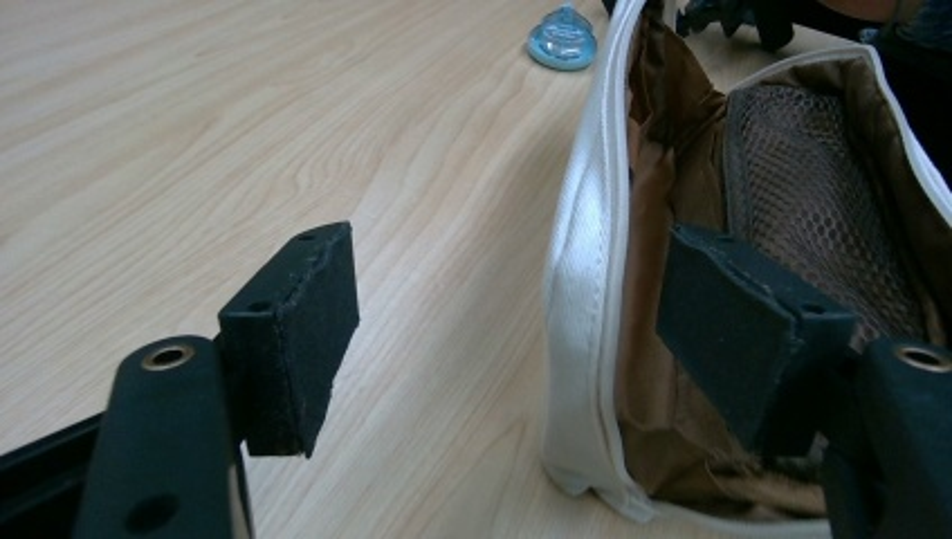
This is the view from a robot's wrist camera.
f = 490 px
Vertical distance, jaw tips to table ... 3.8 inches
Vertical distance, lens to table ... 6.9 inches
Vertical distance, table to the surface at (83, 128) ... 0.0 inches
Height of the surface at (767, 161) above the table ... 2.6 inches
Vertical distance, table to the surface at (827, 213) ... 2.8 inches
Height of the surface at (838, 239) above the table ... 2.8 inches
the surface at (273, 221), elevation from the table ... 0.0 inches
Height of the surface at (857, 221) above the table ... 2.9 inches
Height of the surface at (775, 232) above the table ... 2.5 inches
